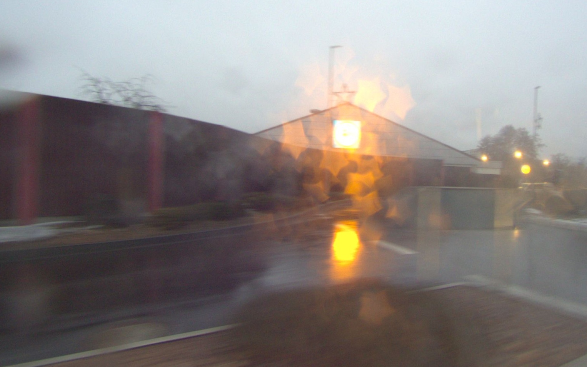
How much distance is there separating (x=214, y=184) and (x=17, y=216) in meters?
4.59

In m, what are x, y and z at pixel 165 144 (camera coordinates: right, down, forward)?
(-3.80, -1.12, 11.39)

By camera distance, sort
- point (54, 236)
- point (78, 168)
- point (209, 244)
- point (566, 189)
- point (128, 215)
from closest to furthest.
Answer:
point (54, 236) → point (128, 215) → point (78, 168) → point (209, 244) → point (566, 189)

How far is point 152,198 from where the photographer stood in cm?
1115

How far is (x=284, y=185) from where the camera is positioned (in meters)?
14.9

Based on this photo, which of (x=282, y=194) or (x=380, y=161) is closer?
(x=282, y=194)

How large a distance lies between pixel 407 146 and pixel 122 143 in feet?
94.8

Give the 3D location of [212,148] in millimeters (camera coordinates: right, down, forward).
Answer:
(-2196, -921, 10398)

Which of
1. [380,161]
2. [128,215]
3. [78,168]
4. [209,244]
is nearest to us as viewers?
[128,215]

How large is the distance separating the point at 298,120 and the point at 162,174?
24.3 m

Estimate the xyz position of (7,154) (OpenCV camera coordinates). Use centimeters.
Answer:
(-642, -62, 877)

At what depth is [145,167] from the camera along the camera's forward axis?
10869mm

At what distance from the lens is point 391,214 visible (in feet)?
11.3

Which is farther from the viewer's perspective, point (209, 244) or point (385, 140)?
point (385, 140)

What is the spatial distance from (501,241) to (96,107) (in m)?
9.76

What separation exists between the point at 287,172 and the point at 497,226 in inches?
566

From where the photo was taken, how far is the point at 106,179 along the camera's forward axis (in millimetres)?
10178

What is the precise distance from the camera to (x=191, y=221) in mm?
9858

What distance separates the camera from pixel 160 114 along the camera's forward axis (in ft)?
36.9

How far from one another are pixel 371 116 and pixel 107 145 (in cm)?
2783

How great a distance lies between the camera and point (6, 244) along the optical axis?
6.83m

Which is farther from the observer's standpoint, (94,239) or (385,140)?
(385,140)

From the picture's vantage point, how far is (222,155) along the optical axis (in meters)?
10.6
